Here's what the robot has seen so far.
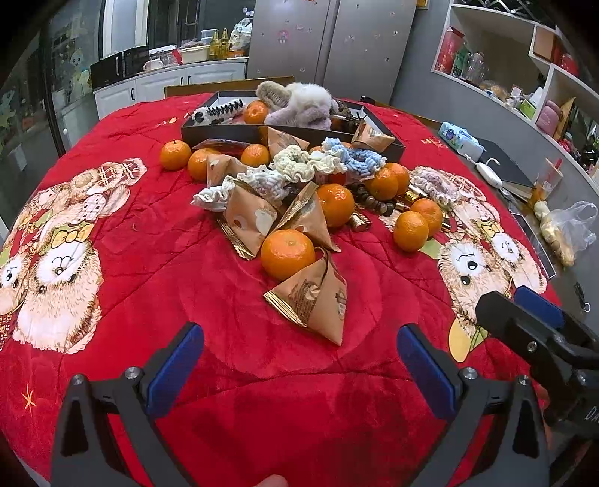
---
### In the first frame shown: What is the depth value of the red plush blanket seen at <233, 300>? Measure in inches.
5.9 in.

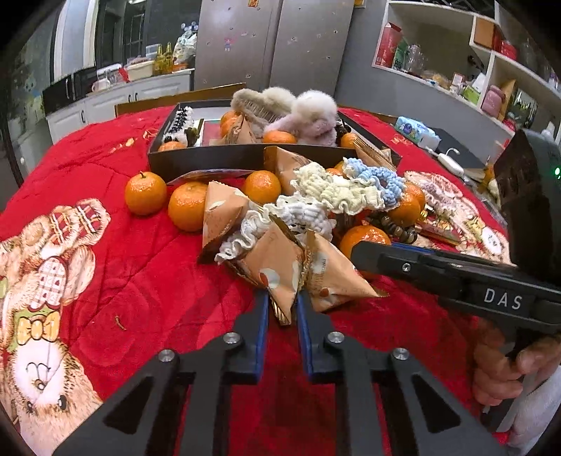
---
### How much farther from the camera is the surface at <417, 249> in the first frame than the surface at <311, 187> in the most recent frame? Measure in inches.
1.9 in.

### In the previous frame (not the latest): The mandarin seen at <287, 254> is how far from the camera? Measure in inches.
6.0 in.

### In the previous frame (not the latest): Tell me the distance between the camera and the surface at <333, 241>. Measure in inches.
7.8 in.

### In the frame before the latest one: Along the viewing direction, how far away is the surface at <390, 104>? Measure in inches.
47.6 in.

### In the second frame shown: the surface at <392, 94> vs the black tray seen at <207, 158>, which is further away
The surface at <392, 94>.

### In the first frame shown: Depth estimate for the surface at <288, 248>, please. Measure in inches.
6.1 in.

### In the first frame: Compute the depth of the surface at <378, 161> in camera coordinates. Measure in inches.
8.3 in.

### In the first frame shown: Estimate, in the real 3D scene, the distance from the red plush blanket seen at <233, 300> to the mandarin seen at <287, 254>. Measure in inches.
1.9 in.

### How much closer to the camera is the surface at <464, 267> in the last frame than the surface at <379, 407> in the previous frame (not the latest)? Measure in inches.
2.0 in.

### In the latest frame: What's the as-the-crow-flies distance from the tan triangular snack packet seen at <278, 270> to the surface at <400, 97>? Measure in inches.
46.4 in.

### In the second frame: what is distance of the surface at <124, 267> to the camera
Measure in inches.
5.0 in.

